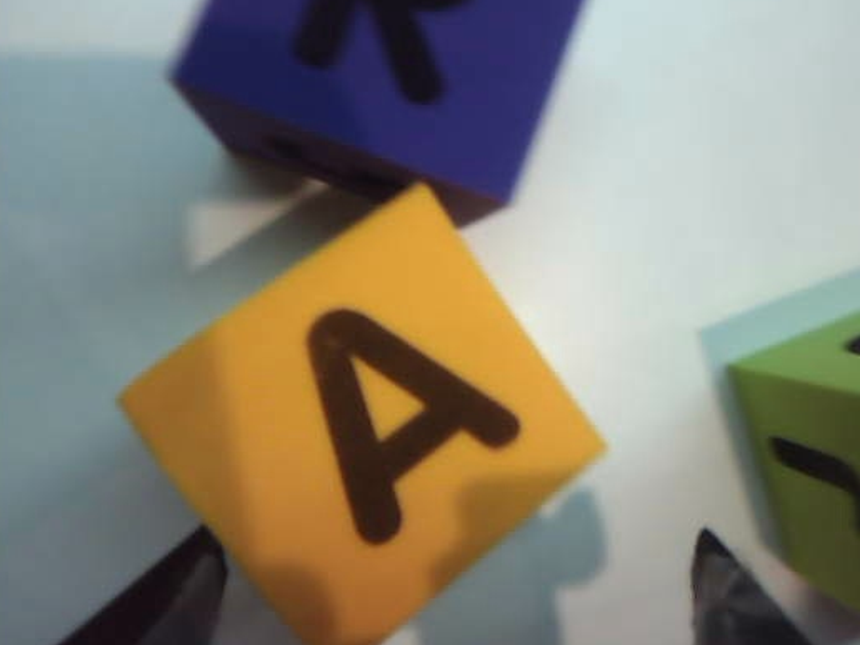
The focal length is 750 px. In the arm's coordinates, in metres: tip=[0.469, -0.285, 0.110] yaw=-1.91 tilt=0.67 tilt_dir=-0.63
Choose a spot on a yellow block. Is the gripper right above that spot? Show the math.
Yellow block: pixel (360, 417)
Going straight down, the gripper lands at: (453, 552)
Offset right in the picture ≈ -0.012 m
Offset up in the picture ≈ 0.017 m
Picture right, in the arm's axes = (cos(yaw), sin(yaw)) = (cos(-1.91), sin(-1.91)) = (-0.333, -0.943)
Picture up, in the arm's axes = (-sin(yaw), cos(yaw)) = (0.943, -0.333)
Move = offset right · picture right + offset up · picture up = -0.012 · (-0.333, -0.943) + 0.017 · (0.943, -0.333) = (0.020, 0.006) m
Target = tip + move = (0.469, -0.285) + (0.020, 0.006) = (0.489, -0.279) m
Length of the move = √(0.020² + 0.006²) = 0.021 m
Lined up (within 0.02 m)? 0.021 ≥ 0.02, so no
